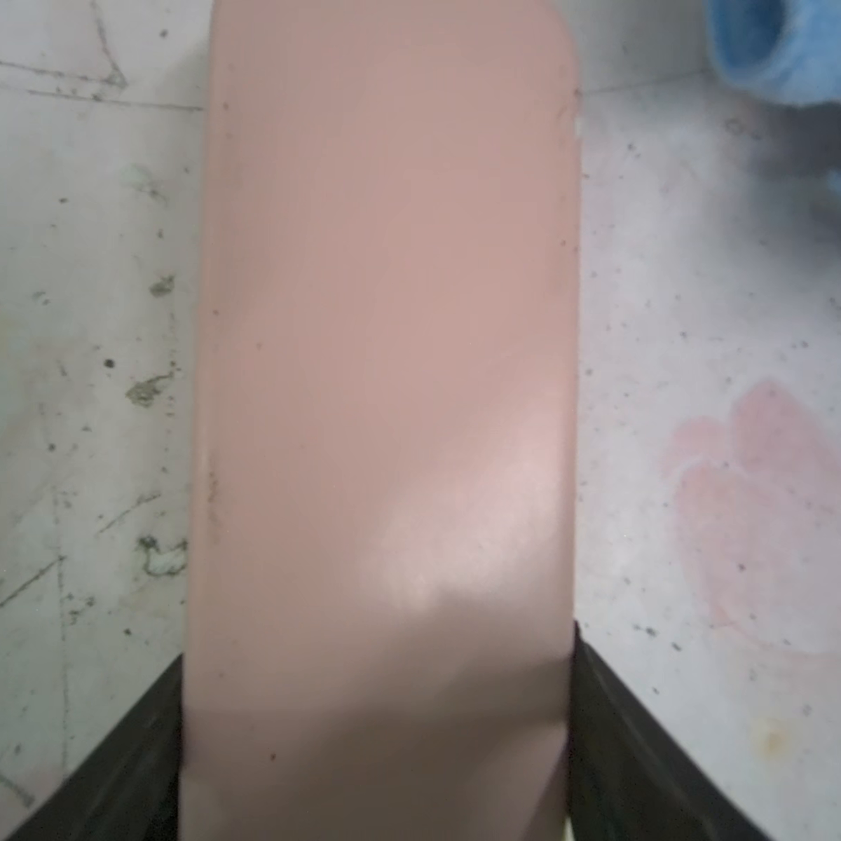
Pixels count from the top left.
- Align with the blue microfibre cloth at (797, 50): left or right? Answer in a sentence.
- To center on the blue microfibre cloth at (797, 50), the arm must translate right.
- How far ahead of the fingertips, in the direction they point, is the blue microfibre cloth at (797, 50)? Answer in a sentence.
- Projected onto the approach axis, the distance from the fingertips to the blue microfibre cloth at (797, 50) comes to 0.033 m.
